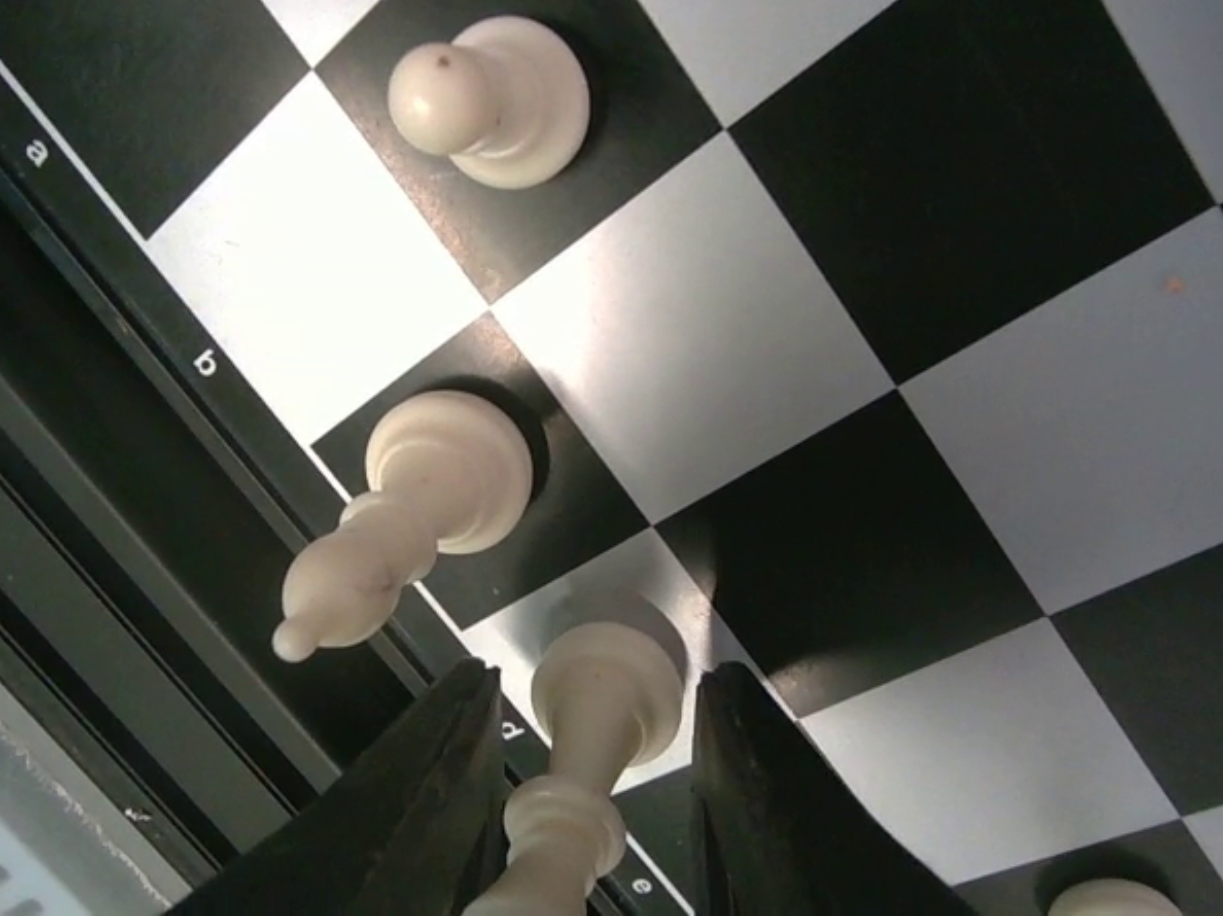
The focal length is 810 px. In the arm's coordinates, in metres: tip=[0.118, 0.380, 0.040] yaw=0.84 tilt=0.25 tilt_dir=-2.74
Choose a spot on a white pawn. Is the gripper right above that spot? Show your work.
White pawn: at (497, 101)
Where the gripper would land: (605, 706)
Offset right in the picture: about -0.007 m
Offset up in the picture: about 0.066 m
Picture right, in the arm's axes = (cos(yaw), sin(yaw)) = (cos(0.84), sin(0.84)) = (0.667, 0.745)
Picture up, in the arm's axes = (-sin(yaw), cos(yaw)) = (-0.745, 0.667)
Move = offset right * picture right + offset up * picture up = -0.007 * (0.667, 0.745) + 0.066 * (-0.745, 0.667) = (-0.054, 0.039) m
Goal = tip + move = (0.118, 0.380) + (-0.054, 0.039) = (0.064, 0.419) m
Length of the move = sqrt((-0.054)^2 + 0.039^2) = 0.067 m
Lined up (within 0.02 m)? 0.067 >= 0.02, so no
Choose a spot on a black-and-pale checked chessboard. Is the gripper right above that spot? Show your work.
Black-and-pale checked chessboard: at (867, 328)
Where the gripper would land: (605, 706)
Offset right in the picture: about 0.026 m
Offset up in the picture: about 0.045 m
Picture right, in the arm's axes = (cos(yaw), sin(yaw)) = (cos(0.84), sin(0.84)) = (0.667, 0.745)
Picture up, in the arm's axes = (-sin(yaw), cos(yaw)) = (-0.745, 0.667)
Move = offset right * picture right + offset up * picture up = 0.026 * (0.667, 0.745) + 0.045 * (-0.745, 0.667) = (-0.016, 0.049) m
Goal = tip + move = (0.118, 0.380) + (-0.016, 0.049) = (0.102, 0.429) m
Length of the move = sqrt((-0.016)^2 + 0.049^2) = 0.052 m
Lined up (within 0.02 m)? 0.052 >= 0.02, so no
